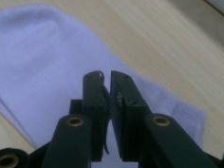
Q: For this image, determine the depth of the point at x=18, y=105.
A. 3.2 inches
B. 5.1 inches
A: B. 5.1 inches
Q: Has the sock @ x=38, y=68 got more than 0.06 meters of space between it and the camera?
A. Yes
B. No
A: A. Yes
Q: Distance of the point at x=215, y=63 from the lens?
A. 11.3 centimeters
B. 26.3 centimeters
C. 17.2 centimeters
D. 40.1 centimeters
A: C. 17.2 centimeters
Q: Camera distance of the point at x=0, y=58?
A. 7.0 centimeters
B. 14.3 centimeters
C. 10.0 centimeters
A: B. 14.3 centimeters
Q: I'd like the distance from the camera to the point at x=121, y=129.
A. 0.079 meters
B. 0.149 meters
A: A. 0.079 meters
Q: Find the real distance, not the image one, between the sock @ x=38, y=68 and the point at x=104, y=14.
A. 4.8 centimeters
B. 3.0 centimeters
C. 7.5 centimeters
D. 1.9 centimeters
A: C. 7.5 centimeters
